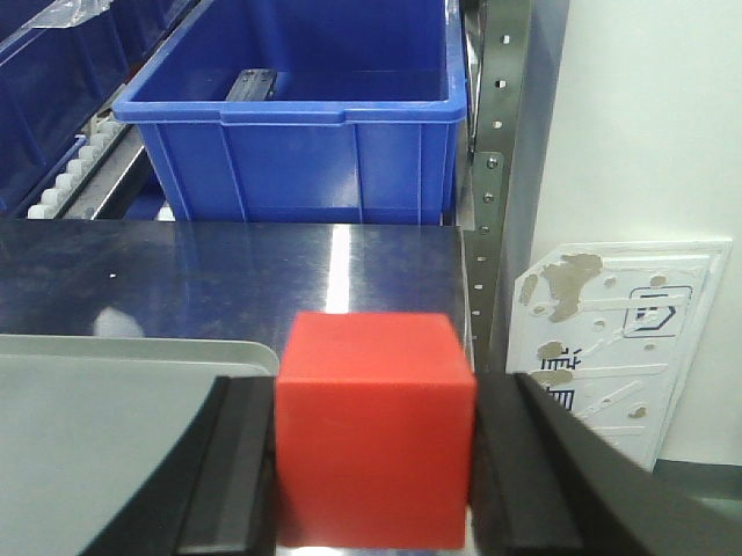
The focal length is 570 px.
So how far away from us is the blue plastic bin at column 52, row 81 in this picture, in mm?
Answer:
801 millimetres
